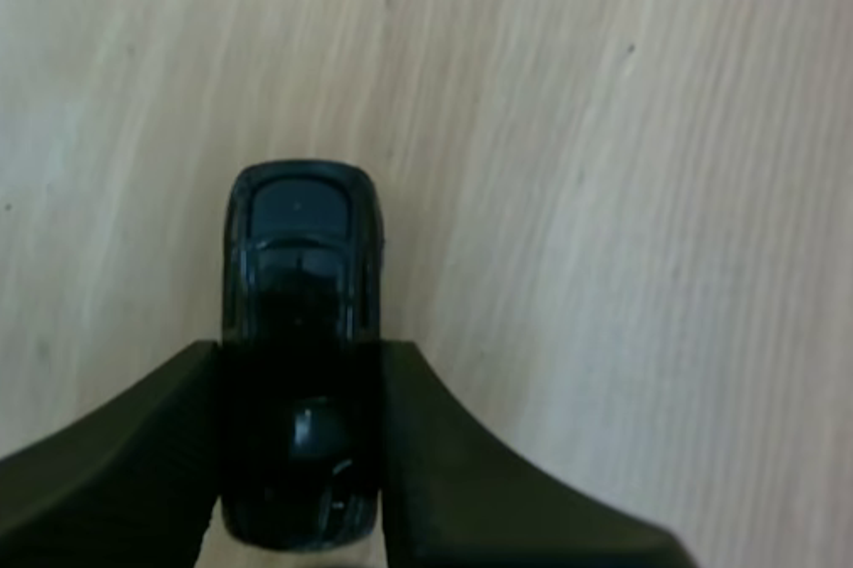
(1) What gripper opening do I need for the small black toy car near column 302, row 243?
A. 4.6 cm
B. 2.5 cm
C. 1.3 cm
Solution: B. 2.5 cm
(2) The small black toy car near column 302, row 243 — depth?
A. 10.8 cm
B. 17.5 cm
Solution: A. 10.8 cm
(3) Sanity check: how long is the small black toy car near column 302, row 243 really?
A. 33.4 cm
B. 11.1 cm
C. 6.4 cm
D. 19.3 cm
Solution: C. 6.4 cm
